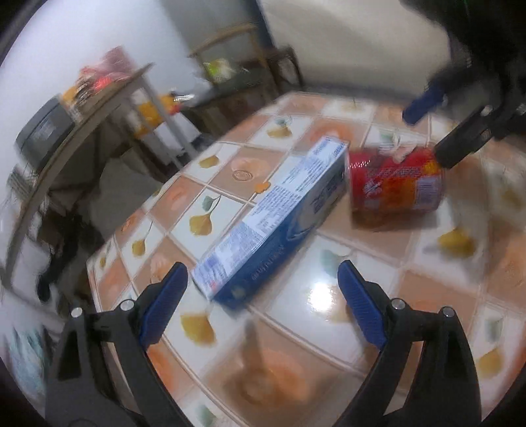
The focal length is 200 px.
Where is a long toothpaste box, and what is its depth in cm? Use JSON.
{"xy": [232, 272], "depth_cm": 15.3}
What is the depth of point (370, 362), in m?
0.108
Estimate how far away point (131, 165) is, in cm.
105.3
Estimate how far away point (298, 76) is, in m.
1.289
